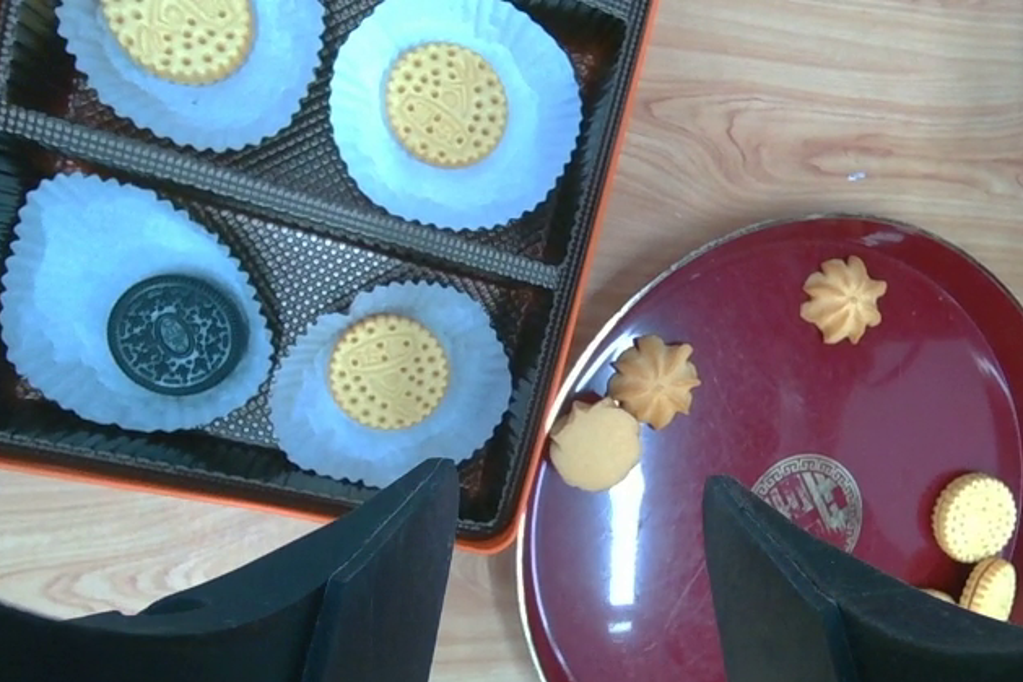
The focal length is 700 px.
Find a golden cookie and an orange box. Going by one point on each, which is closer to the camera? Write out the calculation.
Golden cookie: pixel (444, 90), depth ≈ 27.6 cm
Orange box: pixel (57, 104), depth ≈ 23.8 cm
Depths: 23.8 < 27.6
Answer: orange box
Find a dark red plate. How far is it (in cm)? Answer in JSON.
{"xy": [843, 424], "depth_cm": 35.5}
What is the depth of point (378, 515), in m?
0.111
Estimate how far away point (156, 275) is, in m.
0.260
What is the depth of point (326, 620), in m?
0.077
